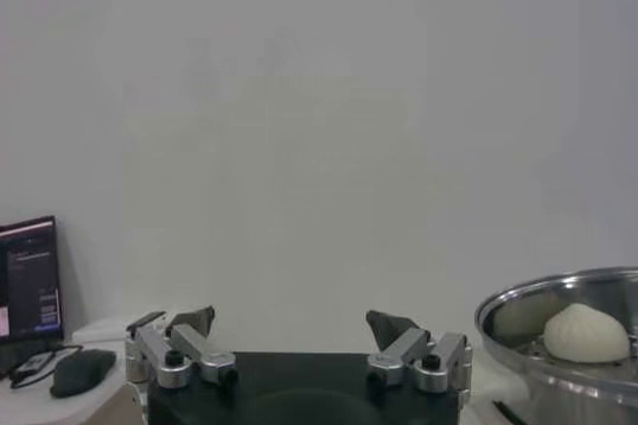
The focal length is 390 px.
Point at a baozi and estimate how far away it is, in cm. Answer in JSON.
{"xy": [582, 332], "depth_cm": 43.1}
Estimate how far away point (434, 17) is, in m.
0.677
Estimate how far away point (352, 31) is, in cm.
70.4
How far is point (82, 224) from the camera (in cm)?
81.1
